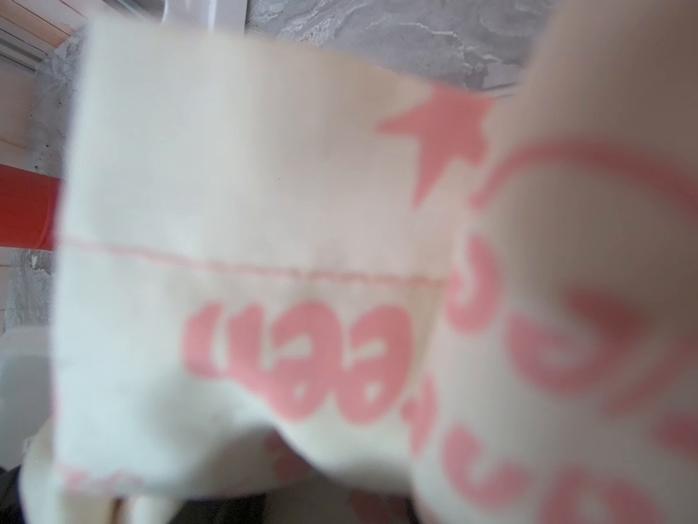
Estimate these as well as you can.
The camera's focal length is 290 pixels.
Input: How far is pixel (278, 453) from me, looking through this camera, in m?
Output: 0.061
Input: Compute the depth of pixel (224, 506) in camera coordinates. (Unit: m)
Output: 0.060
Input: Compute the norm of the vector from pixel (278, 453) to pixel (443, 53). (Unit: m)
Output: 0.161
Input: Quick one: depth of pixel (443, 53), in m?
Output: 0.138
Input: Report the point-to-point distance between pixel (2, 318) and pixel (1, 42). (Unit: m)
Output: 0.402
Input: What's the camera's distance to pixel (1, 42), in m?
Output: 0.437
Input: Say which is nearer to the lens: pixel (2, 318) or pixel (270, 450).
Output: pixel (270, 450)
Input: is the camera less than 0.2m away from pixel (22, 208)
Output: No.
